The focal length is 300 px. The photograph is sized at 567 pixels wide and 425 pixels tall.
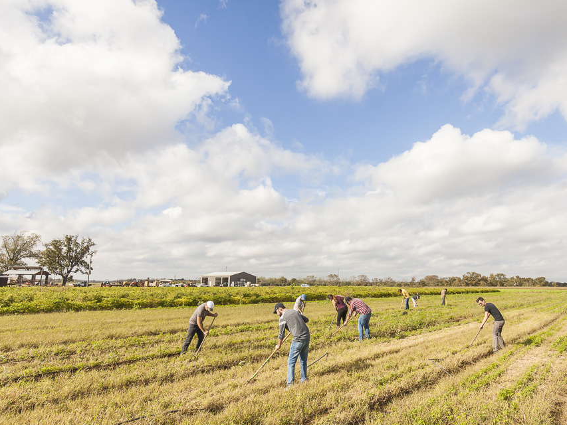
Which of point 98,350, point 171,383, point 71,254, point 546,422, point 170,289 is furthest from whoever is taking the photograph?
point 71,254

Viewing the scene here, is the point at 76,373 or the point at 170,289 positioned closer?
the point at 76,373

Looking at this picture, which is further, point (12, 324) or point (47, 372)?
point (12, 324)

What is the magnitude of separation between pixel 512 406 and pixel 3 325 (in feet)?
76.7

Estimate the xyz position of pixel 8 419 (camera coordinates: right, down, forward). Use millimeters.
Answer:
(-5542, 4200, 6334)

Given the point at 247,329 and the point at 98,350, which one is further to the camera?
the point at 247,329

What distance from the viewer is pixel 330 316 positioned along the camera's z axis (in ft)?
70.5

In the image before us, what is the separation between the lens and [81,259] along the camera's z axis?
76.6 meters

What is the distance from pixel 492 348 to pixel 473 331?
4222mm

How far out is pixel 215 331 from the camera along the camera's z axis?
625 inches

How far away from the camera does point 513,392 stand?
722cm

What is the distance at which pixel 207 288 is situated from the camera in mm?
42936

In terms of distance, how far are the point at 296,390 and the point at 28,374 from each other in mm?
8032

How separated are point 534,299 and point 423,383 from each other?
52563 mm

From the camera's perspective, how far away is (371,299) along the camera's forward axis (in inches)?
1953

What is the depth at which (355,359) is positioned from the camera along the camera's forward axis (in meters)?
10.1

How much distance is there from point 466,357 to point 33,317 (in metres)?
25.6

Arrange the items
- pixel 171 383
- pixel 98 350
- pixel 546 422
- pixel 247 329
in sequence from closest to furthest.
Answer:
pixel 546 422 → pixel 171 383 → pixel 98 350 → pixel 247 329

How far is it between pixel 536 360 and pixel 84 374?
14.8 meters

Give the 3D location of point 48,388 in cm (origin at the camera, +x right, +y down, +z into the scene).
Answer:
(-595, 448, 791)

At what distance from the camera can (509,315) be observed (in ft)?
78.8

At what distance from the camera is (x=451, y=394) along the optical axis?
707 centimetres

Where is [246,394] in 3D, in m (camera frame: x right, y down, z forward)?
(-0.86, 4.40, 7.31)
